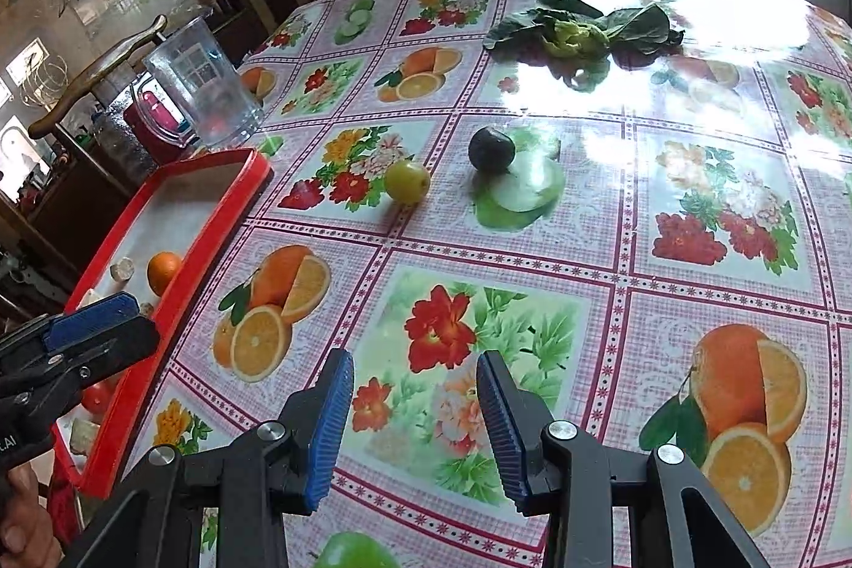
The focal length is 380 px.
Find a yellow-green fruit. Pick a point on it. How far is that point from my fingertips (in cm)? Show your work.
Where the fingertips would meet: pixel (413, 366), depth ≈ 12.9 cm
Yellow-green fruit: pixel (407, 182), depth ≈ 20.8 cm
Forward = object depth - fingertip depth = 20.8 - 12.9 = 7.9 cm
Right of the fingertips ≈ -0.3 cm
Down from the fingertips ≈ -8.1 cm
Distance = √(forward² + right² + down²) = √(7.9² + (-0.3)² + (-8.1)²) = 11.3 cm
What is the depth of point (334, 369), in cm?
10.7
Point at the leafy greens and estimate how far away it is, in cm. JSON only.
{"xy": [579, 27], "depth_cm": 23.7}
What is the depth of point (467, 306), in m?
0.172
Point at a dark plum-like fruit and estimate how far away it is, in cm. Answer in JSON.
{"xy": [491, 150], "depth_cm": 20.2}
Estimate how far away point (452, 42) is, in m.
0.326
